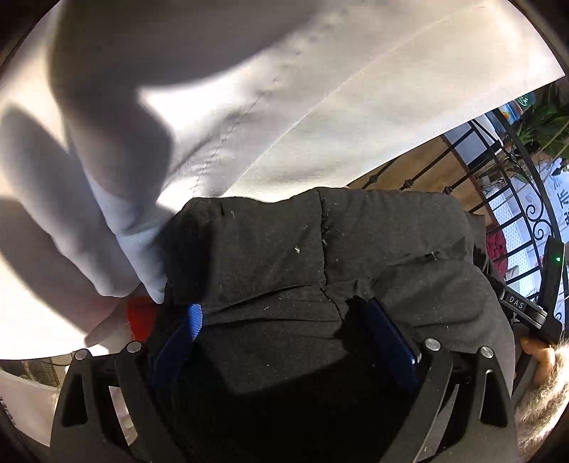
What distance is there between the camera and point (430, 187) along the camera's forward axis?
26.42 inches

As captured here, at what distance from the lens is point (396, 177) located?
0.779 meters

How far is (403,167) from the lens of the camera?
735 millimetres

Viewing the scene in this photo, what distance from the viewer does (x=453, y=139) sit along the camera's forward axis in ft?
1.771

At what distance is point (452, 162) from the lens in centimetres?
56.4

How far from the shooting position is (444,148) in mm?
568
